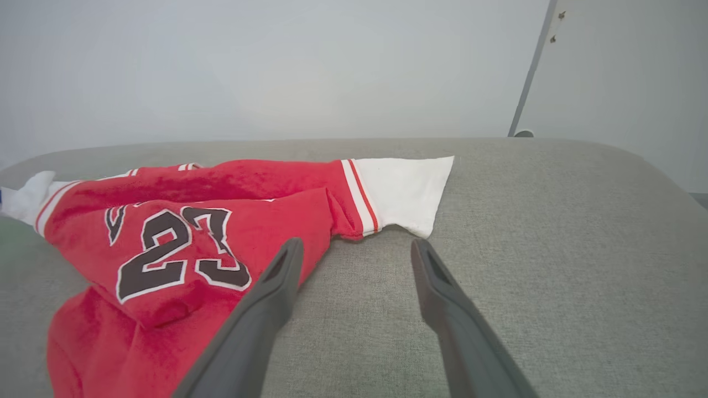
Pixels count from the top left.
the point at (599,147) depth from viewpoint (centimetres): 36.3
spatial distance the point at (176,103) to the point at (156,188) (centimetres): 43.4
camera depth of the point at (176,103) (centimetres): 58.3
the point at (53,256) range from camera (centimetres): 25.4
